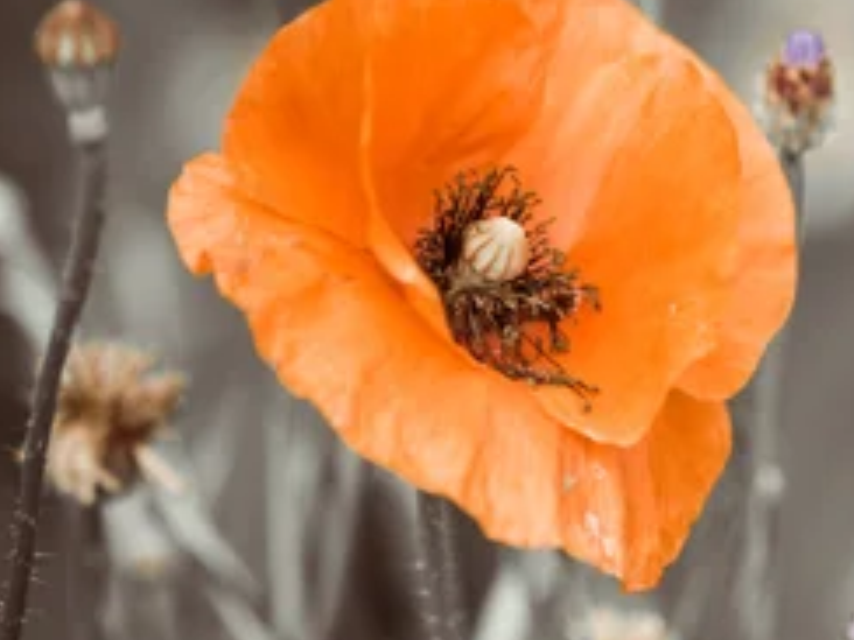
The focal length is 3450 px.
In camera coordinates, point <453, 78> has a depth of 14 in.
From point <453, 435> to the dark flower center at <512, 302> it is 2 in.
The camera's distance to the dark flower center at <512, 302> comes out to 14 in.
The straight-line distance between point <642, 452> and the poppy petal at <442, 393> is 1 in.
